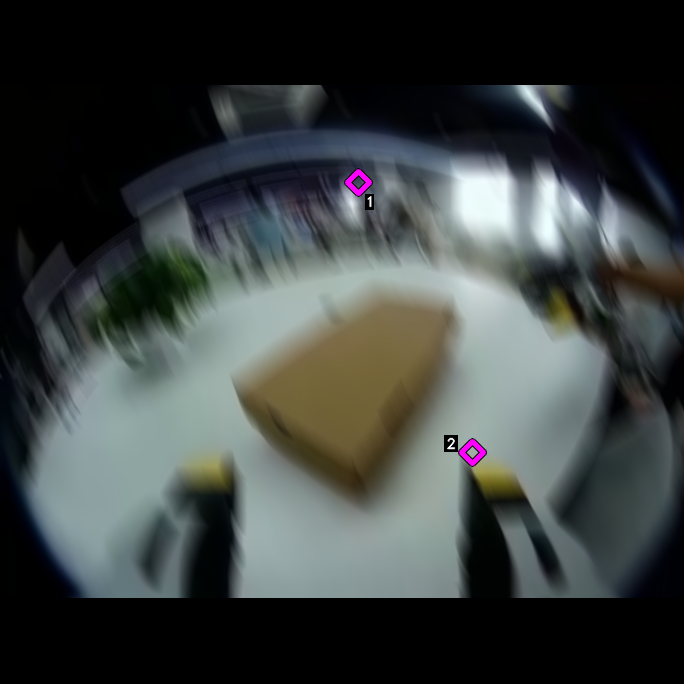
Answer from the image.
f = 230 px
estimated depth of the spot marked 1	479.0 centimeters
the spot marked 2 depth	22.8 centimeters
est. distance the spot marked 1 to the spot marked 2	687.7 centimeters
